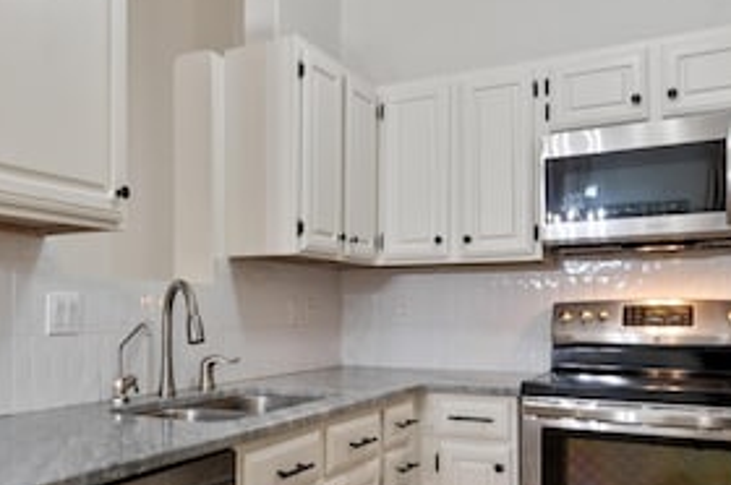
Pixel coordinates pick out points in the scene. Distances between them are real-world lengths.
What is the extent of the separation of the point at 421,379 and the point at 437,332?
1.83 ft

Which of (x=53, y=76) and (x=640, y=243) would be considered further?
(x=640, y=243)

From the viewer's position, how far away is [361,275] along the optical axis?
368cm

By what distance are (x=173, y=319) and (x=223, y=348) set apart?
312 millimetres

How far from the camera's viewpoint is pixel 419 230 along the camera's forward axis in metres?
3.23

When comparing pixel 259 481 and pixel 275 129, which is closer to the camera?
pixel 259 481

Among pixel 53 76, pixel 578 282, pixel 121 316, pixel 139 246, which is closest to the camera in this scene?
pixel 53 76

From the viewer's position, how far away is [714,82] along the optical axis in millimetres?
2828

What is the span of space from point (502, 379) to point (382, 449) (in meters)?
0.75

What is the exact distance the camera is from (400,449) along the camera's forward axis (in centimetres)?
261

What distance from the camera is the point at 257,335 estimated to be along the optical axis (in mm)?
2916

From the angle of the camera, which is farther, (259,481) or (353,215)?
(353,215)

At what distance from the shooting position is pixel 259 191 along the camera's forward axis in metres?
2.78

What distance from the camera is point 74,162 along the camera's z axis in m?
1.71

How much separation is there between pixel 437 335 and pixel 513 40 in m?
1.37

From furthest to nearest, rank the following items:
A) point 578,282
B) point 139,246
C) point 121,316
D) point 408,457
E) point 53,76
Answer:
point 139,246, point 578,282, point 408,457, point 121,316, point 53,76

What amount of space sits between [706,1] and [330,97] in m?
1.52

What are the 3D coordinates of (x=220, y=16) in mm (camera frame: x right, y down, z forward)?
(-811, -1209, 4009)

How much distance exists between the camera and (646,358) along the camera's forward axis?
2886 millimetres

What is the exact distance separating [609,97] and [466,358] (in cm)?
124

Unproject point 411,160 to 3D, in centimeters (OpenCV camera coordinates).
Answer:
(18, -34, 329)

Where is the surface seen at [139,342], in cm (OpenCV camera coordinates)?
(-75, 34, 228)

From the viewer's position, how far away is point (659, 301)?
2962mm
